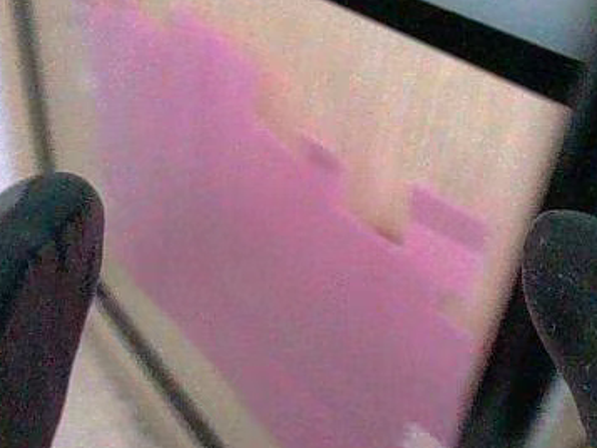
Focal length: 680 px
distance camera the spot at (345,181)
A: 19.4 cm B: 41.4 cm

B

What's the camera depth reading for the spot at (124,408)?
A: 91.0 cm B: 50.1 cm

A

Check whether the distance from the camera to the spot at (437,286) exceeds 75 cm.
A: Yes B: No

B

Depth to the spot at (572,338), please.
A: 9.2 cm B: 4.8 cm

A

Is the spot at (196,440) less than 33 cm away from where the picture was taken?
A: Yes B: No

B

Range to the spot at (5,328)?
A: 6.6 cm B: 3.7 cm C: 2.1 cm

A

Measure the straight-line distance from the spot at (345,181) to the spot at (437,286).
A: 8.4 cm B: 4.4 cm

A

